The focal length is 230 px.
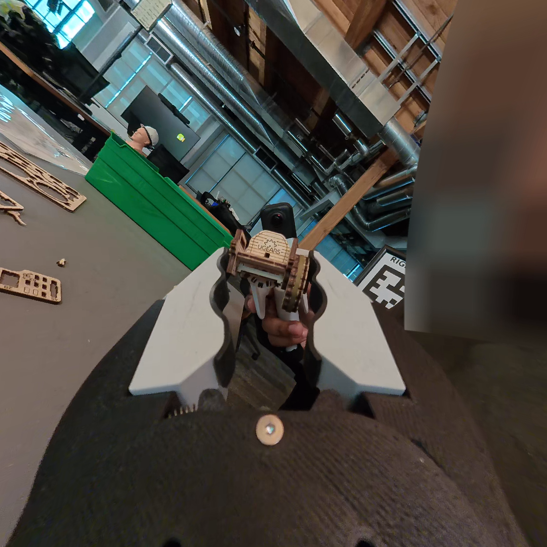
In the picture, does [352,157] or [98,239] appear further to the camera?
[352,157]

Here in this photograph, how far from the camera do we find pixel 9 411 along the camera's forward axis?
4.05 inches

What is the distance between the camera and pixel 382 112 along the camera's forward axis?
230.6 centimetres

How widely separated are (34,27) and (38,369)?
2736 mm

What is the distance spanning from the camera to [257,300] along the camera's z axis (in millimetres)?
217

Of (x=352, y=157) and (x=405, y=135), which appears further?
(x=352, y=157)

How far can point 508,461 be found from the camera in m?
0.155

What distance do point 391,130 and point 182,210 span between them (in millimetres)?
2735

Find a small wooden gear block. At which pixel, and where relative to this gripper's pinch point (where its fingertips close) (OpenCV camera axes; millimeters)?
(266,257), offset (-4, 5, -12)

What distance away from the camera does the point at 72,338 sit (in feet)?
0.507

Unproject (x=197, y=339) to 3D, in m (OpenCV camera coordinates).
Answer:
(-0.025, 0.022, 0.076)

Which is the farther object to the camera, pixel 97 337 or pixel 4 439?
pixel 97 337

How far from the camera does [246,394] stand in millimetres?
1622

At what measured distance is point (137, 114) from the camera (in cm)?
460.0

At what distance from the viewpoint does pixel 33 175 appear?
0.955 feet

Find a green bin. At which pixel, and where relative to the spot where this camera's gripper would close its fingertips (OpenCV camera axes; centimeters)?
(153, 195), offset (-23.1, -13.6, 29.0)

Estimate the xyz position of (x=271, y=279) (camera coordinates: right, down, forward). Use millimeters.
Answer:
(-1, 3, 142)

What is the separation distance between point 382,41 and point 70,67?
10.249ft

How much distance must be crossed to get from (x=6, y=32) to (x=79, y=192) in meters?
2.272
